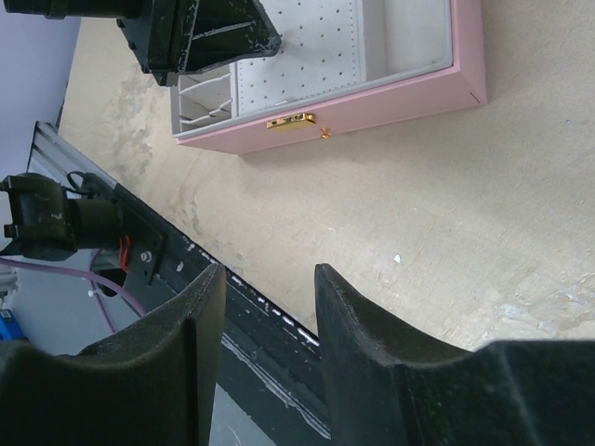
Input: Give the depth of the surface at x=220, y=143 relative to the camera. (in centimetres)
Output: 34.8 cm from the camera.
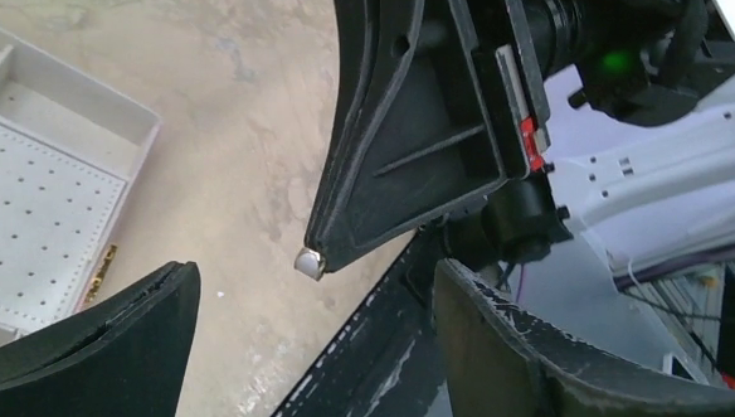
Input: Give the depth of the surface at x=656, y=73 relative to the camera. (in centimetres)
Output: 27.3 cm from the camera.
